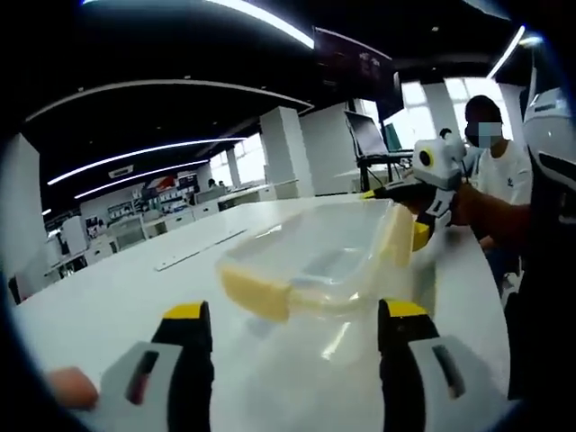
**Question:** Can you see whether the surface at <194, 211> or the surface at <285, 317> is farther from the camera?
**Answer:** The surface at <194, 211>.

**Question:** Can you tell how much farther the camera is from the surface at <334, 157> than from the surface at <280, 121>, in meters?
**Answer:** 0.65 meters.

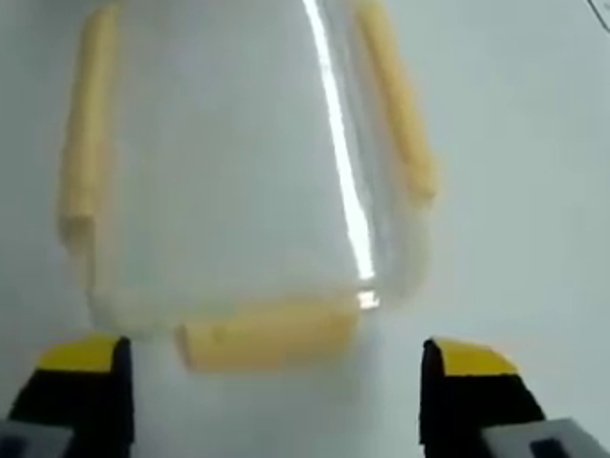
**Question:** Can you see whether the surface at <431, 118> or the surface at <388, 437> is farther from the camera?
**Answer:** The surface at <431, 118>.

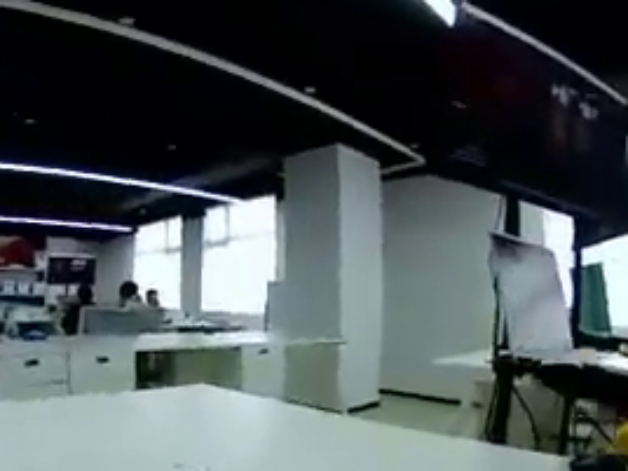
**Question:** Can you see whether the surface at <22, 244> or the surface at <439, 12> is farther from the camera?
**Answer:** The surface at <22, 244>.

